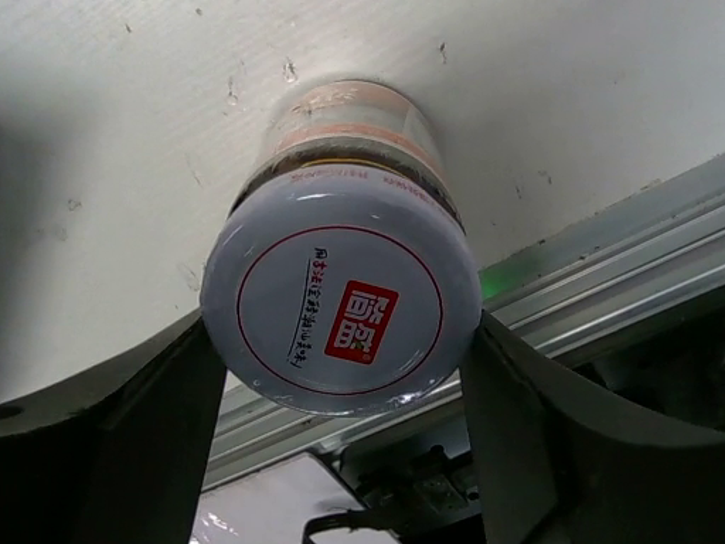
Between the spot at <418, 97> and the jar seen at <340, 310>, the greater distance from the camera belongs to the spot at <418, 97>.
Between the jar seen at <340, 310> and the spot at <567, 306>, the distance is 5.9in.
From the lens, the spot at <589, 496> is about 2.5in away.
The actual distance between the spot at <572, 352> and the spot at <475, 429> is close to 5.1in.
